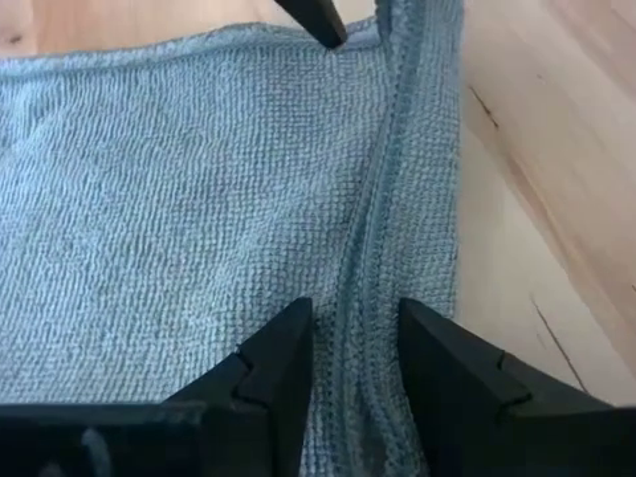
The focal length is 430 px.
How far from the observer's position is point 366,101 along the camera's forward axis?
0.13 m

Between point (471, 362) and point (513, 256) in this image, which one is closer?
point (471, 362)

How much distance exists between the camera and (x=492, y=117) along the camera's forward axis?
4.83 inches

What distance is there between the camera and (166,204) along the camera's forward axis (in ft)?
0.41

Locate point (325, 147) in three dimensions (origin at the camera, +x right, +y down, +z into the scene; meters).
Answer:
(0.002, -0.026, 0.125)

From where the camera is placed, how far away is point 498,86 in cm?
12.6

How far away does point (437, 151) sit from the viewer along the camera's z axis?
0.390ft

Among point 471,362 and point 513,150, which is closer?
point 471,362

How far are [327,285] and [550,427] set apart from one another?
0.07m

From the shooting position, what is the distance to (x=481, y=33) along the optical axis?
13.4cm

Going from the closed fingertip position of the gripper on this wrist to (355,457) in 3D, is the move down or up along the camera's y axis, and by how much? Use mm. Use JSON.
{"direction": "down", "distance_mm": 30}

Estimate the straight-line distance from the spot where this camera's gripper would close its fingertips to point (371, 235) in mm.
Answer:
22

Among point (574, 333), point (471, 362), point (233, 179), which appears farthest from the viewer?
point (233, 179)

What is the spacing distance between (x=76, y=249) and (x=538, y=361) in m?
0.12

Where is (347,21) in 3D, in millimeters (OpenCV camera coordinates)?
(10, -73, 145)

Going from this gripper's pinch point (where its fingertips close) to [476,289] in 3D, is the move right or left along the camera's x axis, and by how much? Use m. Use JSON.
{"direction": "right", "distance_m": 0.029}

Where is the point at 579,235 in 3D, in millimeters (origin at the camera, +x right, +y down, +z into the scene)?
(65, -1, 106)

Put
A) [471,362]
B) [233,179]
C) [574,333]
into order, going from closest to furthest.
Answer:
[471,362] < [574,333] < [233,179]

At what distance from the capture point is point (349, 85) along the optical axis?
0.438ft

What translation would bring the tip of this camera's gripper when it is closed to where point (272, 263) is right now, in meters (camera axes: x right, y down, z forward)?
(-0.022, -0.014, 0.002)

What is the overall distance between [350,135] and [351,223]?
0.03 m

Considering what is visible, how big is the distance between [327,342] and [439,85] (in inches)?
3.17

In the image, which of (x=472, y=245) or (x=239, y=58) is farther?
(x=239, y=58)

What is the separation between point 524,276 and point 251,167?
7.9 cm

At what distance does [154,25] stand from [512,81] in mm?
129

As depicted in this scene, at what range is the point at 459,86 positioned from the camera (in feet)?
0.41

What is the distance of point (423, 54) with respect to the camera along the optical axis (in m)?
0.13
